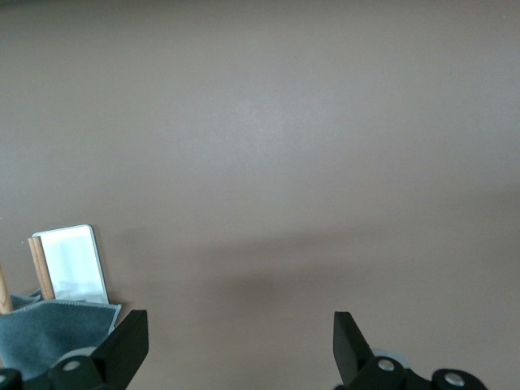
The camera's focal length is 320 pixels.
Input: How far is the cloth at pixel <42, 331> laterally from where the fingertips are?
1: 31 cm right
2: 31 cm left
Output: 2
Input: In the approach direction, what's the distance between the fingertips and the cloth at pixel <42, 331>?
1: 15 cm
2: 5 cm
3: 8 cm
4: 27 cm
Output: 4
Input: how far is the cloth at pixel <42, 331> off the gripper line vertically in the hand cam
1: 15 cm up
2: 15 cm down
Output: 2
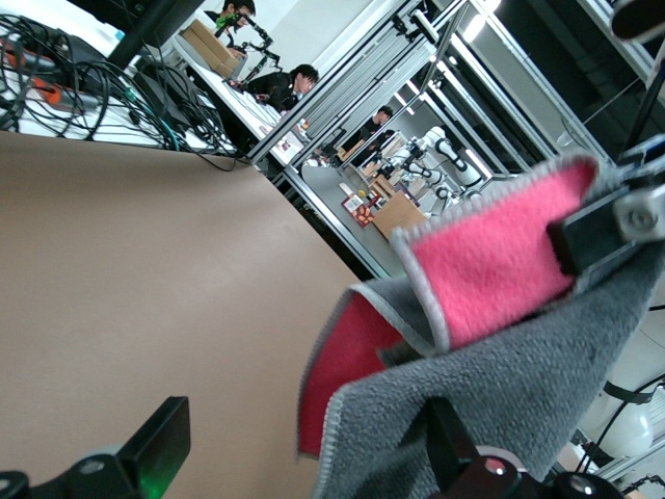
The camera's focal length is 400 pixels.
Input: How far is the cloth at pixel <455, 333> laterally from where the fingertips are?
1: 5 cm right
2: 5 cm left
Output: 1
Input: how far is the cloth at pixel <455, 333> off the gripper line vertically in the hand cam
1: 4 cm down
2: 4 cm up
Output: 2
